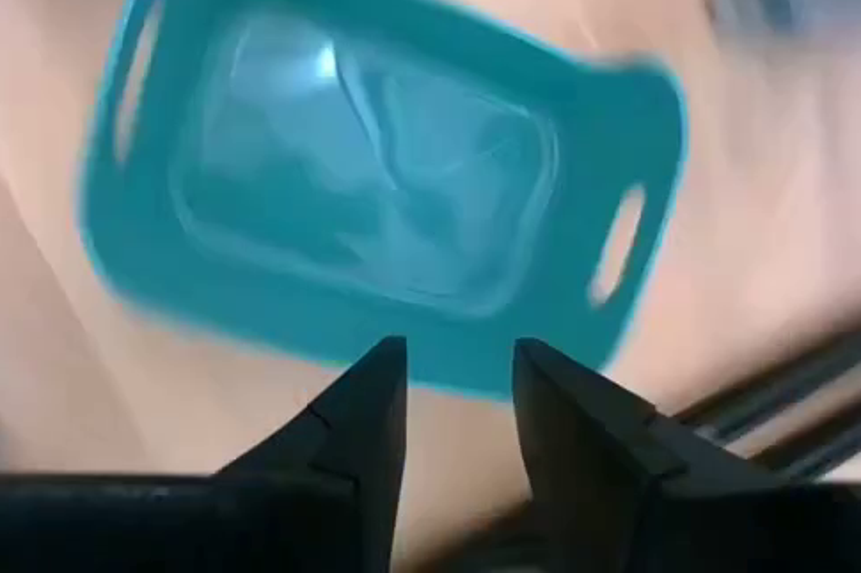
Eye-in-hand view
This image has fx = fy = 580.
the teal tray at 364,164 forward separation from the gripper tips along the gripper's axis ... 0.174 metres
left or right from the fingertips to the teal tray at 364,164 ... left
